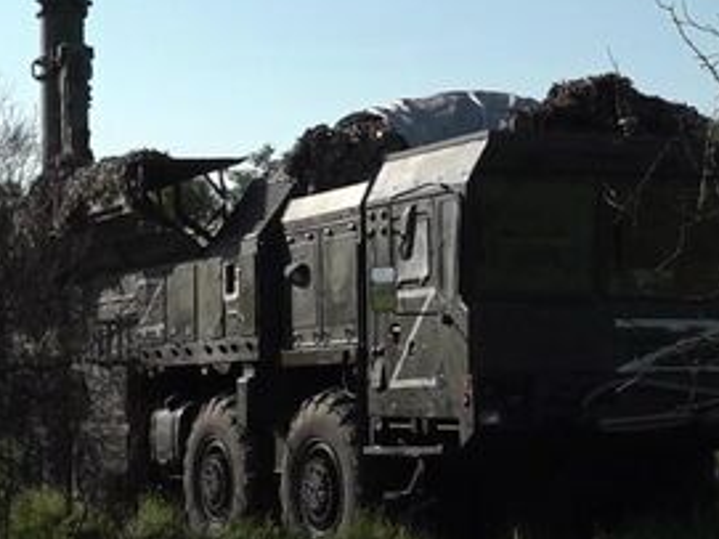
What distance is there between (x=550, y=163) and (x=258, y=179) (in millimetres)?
4173

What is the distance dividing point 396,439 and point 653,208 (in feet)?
7.54

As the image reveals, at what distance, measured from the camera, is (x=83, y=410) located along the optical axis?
52.4 ft

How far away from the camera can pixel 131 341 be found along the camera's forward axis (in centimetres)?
1883

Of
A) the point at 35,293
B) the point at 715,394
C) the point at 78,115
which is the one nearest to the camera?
the point at 715,394

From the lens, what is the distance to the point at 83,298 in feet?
52.7

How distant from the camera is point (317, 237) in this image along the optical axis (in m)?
15.7

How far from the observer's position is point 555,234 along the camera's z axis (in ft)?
44.9

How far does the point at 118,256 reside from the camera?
19295mm

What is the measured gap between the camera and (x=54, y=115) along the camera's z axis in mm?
24685

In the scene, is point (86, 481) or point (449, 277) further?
point (86, 481)

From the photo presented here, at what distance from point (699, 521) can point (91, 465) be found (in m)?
4.55

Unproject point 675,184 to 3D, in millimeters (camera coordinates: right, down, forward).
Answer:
(1993, -535, 13736)

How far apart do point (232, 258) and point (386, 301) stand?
2.99 meters

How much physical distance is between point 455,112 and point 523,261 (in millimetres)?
2842

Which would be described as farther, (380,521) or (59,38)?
(59,38)

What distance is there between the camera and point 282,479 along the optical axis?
15896 millimetres

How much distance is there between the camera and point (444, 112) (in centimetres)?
1620

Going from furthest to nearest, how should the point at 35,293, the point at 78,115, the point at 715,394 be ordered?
the point at 78,115
the point at 35,293
the point at 715,394

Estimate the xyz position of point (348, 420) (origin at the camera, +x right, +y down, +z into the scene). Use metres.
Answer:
(-0.07, 1.02, 14.79)

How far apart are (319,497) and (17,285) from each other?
102 inches

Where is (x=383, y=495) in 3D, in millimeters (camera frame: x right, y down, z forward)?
(159, 1488, 14520)

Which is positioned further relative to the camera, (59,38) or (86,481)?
(59,38)
